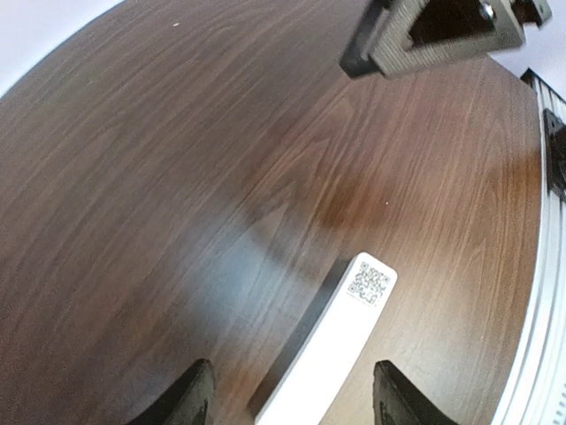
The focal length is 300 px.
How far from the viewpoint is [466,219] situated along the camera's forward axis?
10.33 inches

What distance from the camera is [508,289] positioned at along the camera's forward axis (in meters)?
0.240

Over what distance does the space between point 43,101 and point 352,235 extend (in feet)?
1.272

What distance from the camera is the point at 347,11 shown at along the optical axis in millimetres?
380

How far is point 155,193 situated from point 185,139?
0.194 feet

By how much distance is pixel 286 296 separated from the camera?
216mm

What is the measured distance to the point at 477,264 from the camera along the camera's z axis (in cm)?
24.6

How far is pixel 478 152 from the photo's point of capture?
301 millimetres

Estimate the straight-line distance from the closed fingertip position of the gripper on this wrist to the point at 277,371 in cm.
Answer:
11.5

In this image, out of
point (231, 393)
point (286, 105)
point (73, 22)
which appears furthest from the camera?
point (73, 22)

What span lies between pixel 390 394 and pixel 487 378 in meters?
0.221

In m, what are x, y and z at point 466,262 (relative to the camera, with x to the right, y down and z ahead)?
(0.166, 0.038, 0.245)

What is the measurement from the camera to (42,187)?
220 millimetres

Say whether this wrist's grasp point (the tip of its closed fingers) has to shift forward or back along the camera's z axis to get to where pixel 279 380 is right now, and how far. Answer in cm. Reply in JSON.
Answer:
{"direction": "forward", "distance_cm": 9.9}

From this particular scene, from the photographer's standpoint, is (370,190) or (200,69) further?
(200,69)

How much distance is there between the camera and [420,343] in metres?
0.213

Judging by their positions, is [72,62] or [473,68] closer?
[72,62]

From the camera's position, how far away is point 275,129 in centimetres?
27.1

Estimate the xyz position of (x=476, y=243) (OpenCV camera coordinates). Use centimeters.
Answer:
(18.3, 2.2, 25.4)

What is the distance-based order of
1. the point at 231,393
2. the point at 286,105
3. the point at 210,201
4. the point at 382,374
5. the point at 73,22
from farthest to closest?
1. the point at 73,22
2. the point at 286,105
3. the point at 210,201
4. the point at 231,393
5. the point at 382,374

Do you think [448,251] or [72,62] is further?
[72,62]

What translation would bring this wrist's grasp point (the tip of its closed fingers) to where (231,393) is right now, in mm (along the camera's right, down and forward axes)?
(-43, 69, 91)

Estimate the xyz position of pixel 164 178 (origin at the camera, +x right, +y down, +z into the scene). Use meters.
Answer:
(-0.109, -0.037, 0.239)

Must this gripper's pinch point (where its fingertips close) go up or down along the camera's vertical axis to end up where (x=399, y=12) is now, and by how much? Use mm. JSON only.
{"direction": "up", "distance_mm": 143}

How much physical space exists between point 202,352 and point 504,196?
346 mm

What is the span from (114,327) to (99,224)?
3.41 inches

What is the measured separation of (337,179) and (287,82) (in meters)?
0.127
